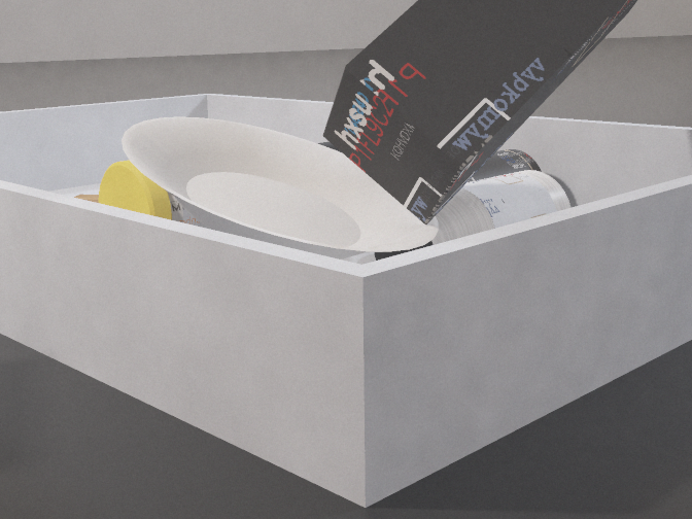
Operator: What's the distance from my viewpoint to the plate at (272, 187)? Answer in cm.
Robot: 51.0
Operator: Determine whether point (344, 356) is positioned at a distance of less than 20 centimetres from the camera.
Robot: nope
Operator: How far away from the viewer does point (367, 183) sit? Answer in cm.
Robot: 52.8
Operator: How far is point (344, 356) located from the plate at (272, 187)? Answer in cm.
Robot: 22.7
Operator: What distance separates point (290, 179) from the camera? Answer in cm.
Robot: 52.7
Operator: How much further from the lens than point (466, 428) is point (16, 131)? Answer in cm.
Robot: 48.4
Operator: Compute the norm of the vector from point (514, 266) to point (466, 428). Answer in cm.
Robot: 5.9
